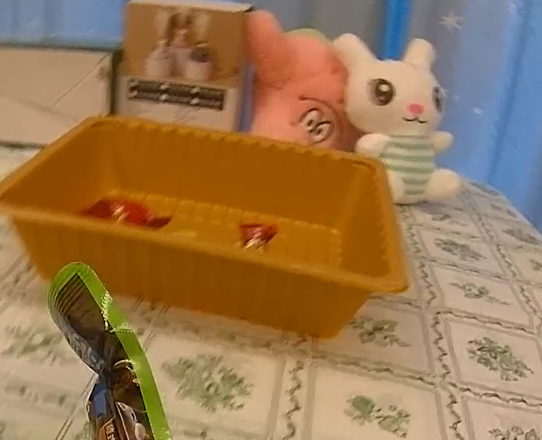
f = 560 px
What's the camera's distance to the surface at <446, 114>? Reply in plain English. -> Estimated at 79.1 centimetres.
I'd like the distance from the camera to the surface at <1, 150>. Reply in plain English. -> Close to 61.5 centimetres.
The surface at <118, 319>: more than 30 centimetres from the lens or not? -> Nope.
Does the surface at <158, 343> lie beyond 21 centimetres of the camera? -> Yep.
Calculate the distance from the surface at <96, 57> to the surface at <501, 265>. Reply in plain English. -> Best guess: 47.0 centimetres.
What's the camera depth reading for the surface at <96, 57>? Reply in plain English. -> Somewhere near 59.2 centimetres.
